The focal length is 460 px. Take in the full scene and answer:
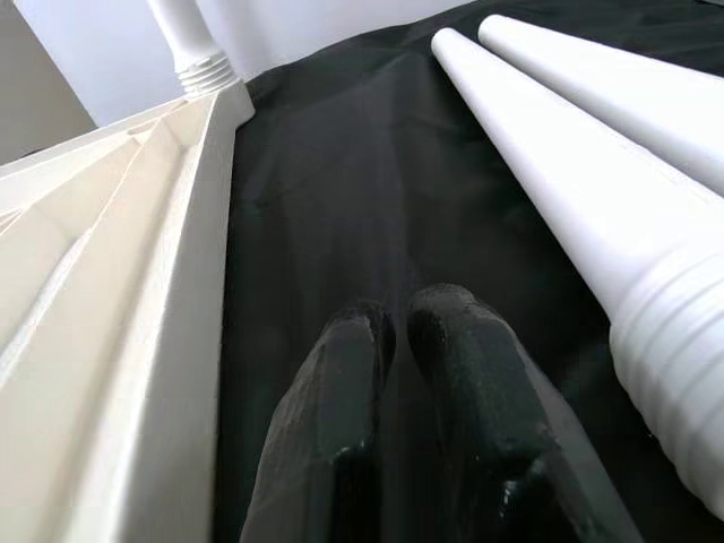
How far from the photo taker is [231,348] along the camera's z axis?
0.157 meters

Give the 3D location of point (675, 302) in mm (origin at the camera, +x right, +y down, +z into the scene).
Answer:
(56, 7, 82)

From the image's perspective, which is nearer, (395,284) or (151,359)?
(151,359)

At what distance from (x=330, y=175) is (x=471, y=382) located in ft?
0.633

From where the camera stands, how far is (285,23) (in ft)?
1.475

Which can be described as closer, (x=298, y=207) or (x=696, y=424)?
(x=696, y=424)

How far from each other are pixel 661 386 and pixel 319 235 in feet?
0.463

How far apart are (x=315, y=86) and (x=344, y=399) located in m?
0.391

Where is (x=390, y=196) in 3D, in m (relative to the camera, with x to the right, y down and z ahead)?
(0.012, -0.031, 0.204)

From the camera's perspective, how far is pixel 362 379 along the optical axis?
64mm

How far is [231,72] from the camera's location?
36.9cm

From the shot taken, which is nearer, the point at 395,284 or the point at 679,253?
the point at 679,253

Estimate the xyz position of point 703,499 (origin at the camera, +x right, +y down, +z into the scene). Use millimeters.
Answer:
(55, 38, 75)

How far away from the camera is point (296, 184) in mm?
248

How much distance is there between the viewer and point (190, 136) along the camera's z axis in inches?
13.14

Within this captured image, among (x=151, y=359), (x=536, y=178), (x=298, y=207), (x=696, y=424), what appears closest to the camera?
(x=696, y=424)

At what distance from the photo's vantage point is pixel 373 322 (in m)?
0.078

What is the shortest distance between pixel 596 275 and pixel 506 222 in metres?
0.056

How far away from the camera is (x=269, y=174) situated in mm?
275

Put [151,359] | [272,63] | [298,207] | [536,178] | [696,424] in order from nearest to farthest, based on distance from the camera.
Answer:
1. [696,424]
2. [151,359]
3. [536,178]
4. [298,207]
5. [272,63]

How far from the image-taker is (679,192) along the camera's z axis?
0.356 ft

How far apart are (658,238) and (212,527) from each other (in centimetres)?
11.7
